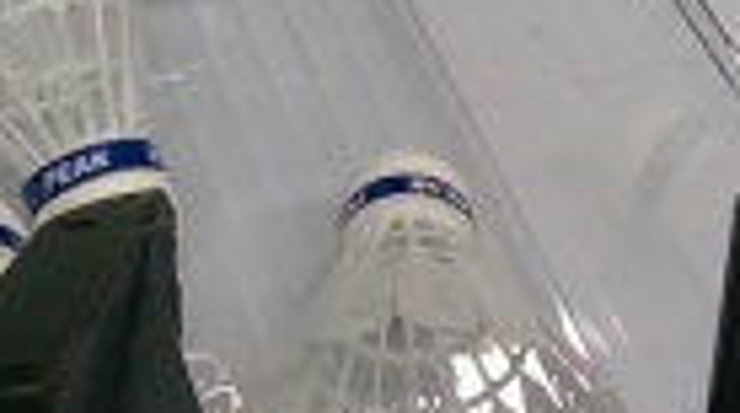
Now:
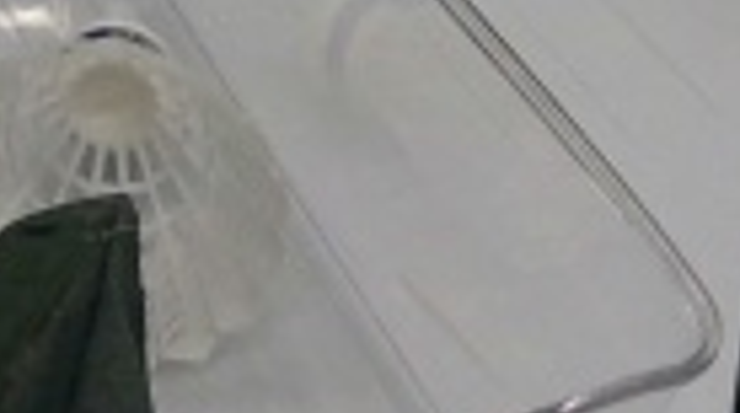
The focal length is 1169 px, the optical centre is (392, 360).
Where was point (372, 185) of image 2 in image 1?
[670, 333]
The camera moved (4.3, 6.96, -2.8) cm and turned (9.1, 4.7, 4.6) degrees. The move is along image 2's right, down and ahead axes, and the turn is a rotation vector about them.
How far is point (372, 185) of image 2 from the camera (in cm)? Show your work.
Match in image 1: (670, 333)
Lens distortion: small
With the camera's turn undone = (670, 333) rotated by (-9.1, -4.7, -4.6) degrees = (576, 500)
Shift in y = 500 - 185 = 315 px
Pixels from centre = 500 - 360 = 140 px
Depth = (focal length * move down - pixels from centre * move ahead) / shift = (1169 * 6.96 - 140 * (-2.8)) / 315 = (8136.24 - (-392)) / 315 = 8528.24 / 315 = 27.1 cm
